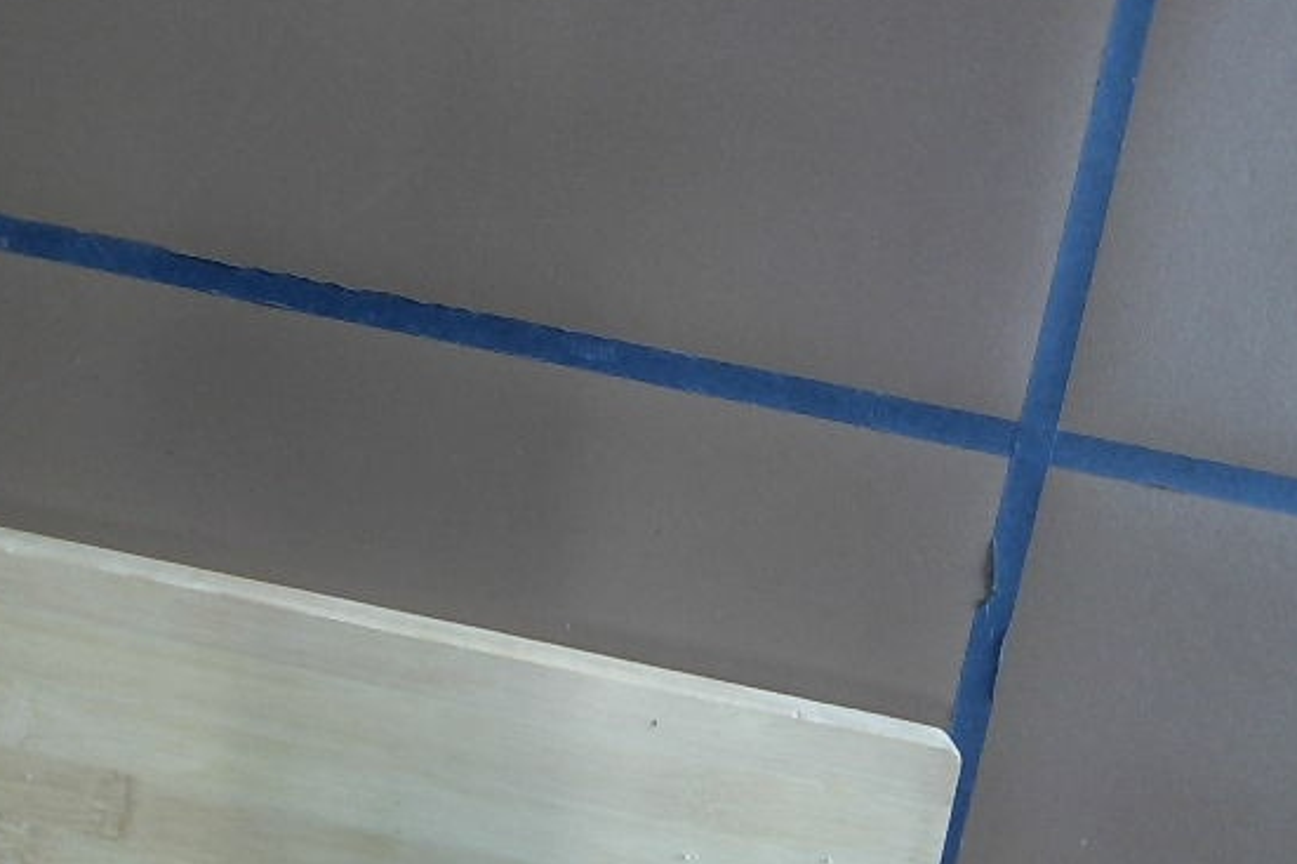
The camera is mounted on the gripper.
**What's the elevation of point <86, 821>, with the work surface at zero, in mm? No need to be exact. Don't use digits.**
fifteen millimetres

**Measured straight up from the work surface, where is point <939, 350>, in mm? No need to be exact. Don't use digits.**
zero millimetres

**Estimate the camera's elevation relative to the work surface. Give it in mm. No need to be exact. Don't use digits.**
two hundred ninety-nine millimetres

